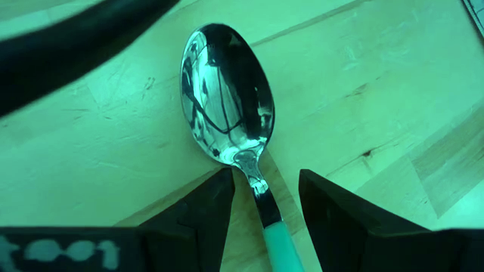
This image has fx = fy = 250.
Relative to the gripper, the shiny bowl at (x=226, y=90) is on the left.
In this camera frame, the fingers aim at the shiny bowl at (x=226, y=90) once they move up.
